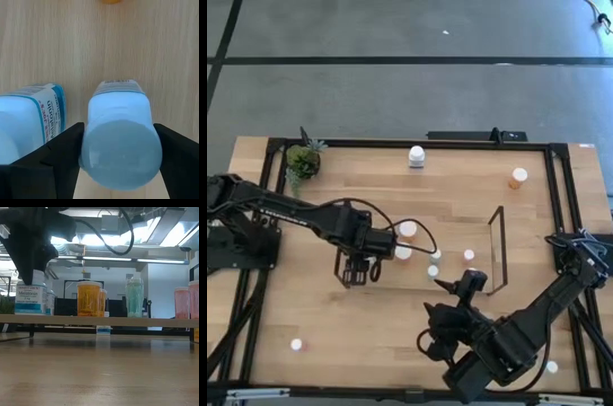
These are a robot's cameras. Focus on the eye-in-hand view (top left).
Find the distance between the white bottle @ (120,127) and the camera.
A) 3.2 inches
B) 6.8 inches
A
